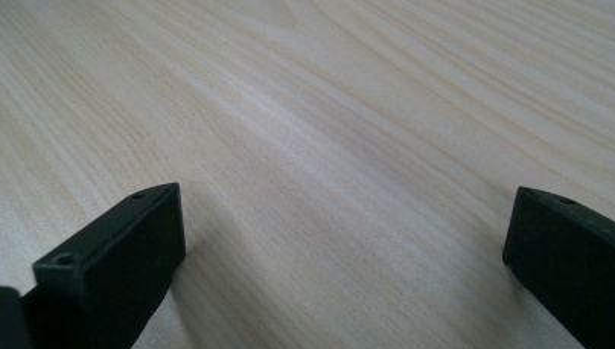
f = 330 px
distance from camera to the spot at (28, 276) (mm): 96
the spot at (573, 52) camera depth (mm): 131
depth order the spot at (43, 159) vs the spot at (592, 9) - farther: spot at (592, 9)
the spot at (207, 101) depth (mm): 123
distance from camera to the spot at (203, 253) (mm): 99
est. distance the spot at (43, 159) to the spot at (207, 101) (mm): 59
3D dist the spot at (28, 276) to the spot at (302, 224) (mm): 81
